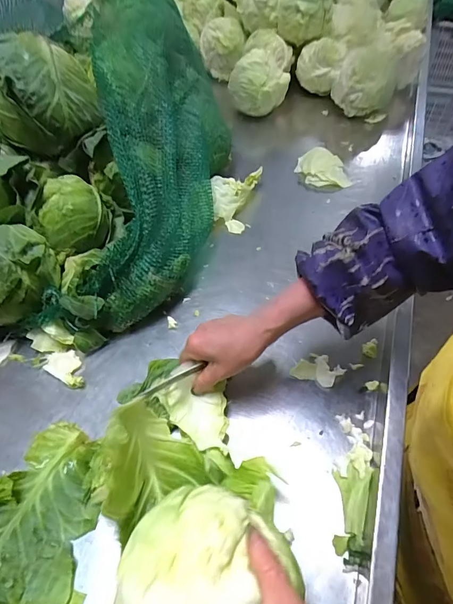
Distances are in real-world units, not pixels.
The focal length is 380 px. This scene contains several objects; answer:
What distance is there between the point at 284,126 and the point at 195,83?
0.947 ft

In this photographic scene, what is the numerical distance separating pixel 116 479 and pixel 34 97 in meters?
0.518

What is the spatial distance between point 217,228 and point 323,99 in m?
0.551

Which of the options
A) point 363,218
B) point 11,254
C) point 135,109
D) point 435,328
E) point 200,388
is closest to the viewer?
point 363,218

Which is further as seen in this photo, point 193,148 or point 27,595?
point 193,148

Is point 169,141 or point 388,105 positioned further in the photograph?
point 388,105

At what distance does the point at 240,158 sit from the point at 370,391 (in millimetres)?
564

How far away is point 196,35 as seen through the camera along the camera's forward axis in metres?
1.013

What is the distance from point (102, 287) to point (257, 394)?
9.33 inches

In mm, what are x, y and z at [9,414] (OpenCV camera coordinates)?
(-276, 144, 484)

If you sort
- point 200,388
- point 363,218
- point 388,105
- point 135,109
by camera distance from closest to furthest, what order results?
point 363,218
point 200,388
point 135,109
point 388,105

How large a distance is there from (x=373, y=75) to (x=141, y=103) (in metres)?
0.562

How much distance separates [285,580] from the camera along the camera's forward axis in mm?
256

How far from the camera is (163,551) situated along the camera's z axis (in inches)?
10.51

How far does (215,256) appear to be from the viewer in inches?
24.66

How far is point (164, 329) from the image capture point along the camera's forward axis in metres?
0.543

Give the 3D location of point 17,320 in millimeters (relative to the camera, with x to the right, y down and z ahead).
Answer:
(-282, 25, 513)

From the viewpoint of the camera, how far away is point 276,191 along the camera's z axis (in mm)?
726

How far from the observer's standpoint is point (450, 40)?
5.980 ft

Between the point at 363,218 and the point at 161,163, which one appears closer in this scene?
the point at 363,218

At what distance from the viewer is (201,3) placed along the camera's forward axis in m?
0.971

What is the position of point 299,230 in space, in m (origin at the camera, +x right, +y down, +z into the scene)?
(0.125, -0.123, 0.658)

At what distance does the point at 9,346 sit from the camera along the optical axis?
0.541 meters
